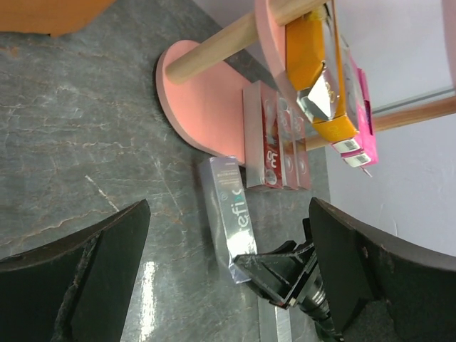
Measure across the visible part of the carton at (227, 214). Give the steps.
Real span ~ 17.1 cm
Endpoints: (216, 157), (242, 282)
Span in the image = sqrt((242 - 216)**2 + (282 - 157)**2) = 128 px
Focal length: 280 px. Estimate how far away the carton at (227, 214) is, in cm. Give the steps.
Depth = focal length * real span / span in the image = 280 * 17.1 / 128 = 37.4 cm
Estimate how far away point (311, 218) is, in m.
0.15
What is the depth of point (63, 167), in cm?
28.2
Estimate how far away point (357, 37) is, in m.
0.61
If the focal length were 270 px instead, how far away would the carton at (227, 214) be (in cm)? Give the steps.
Depth = focal length * real span / span in the image = 270 * 17.1 / 128 = 36.1 cm
